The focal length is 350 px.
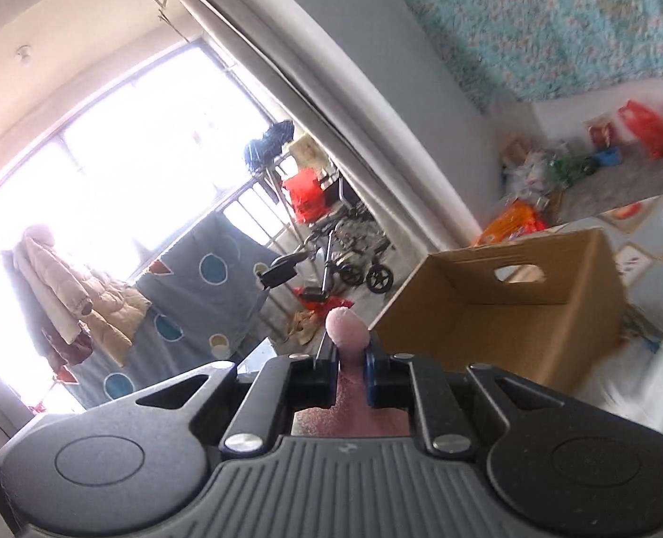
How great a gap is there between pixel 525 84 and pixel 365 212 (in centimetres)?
122.6

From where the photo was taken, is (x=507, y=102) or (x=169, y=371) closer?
(x=507, y=102)

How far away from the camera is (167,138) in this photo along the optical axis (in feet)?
8.357

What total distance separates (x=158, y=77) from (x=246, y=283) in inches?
78.97

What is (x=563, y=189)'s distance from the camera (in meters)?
1.506

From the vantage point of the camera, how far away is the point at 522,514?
0.038 metres

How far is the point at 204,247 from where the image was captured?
2409 mm

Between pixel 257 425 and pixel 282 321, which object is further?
pixel 282 321

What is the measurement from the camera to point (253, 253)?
257.1 centimetres

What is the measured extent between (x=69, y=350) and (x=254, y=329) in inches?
53.71

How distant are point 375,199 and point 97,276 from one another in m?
1.717

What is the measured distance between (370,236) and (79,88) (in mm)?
2722

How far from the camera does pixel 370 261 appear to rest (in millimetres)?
2230

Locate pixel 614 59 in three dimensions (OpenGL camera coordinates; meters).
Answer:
(1.305, 0.974, -1.002)

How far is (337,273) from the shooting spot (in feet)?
8.144

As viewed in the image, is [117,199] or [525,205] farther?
[117,199]

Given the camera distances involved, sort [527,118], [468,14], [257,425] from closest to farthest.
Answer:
[257,425] < [468,14] < [527,118]

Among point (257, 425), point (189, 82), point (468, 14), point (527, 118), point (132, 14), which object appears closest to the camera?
point (257, 425)

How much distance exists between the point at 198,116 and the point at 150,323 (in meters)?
1.757

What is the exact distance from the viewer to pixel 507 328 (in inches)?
17.55

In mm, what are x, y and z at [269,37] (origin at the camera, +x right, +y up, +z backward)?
(-327, 1166, -1485)

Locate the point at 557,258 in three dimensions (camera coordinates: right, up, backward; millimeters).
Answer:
(261, 11, -348)

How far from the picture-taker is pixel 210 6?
1.411 metres
